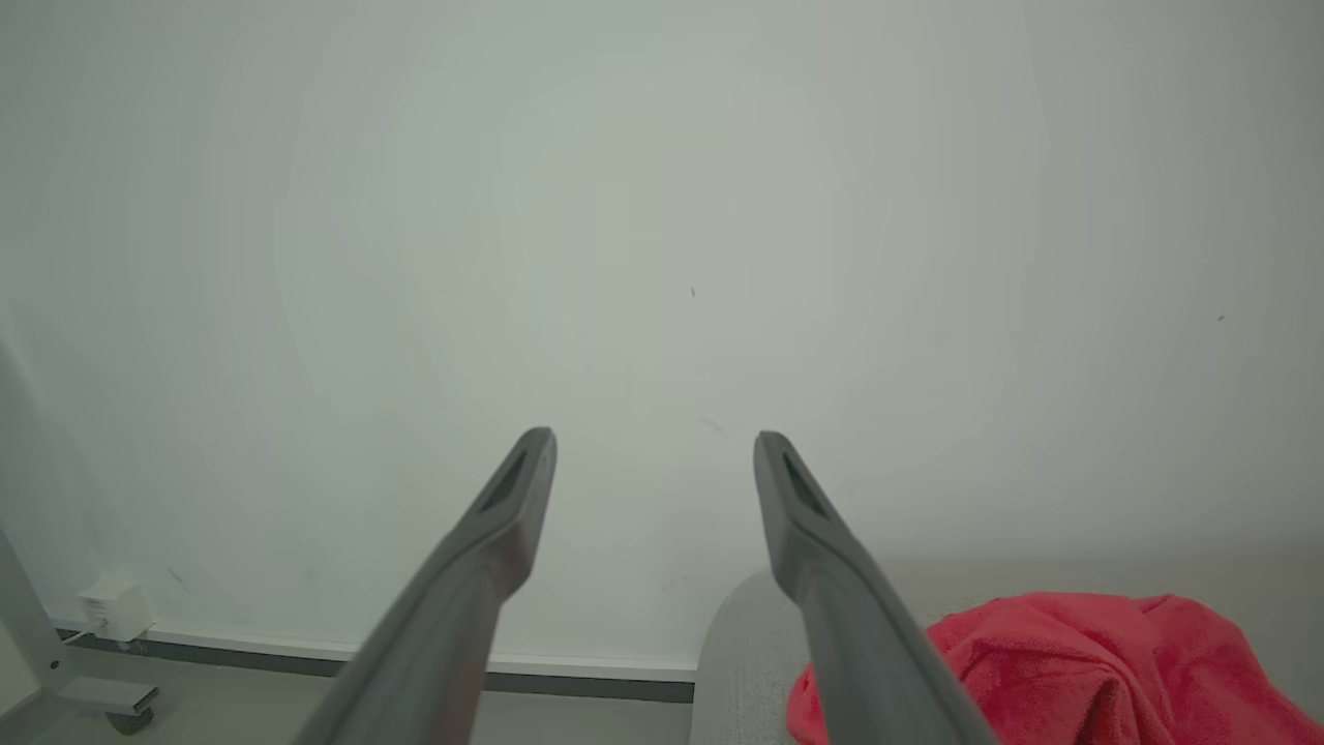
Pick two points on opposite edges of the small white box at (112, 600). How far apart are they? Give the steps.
Actual span: about 11.5 cm
Edges: (105, 578), (126, 641)
Apparent span = sqrt((126 - 105)^2 + (641 - 578)^2) = 66 px
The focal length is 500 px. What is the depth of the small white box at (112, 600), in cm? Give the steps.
Depth = focal length * actual span / apparent span = 500 * 11.5 / 66 = 87.1 cm
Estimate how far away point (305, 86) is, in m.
0.545
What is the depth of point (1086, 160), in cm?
46.3
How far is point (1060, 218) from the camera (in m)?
0.483
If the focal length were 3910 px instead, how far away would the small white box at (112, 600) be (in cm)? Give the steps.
Depth = focal length * actual span / apparent span = 3910 * 11.5 / 66 = 681.3 cm
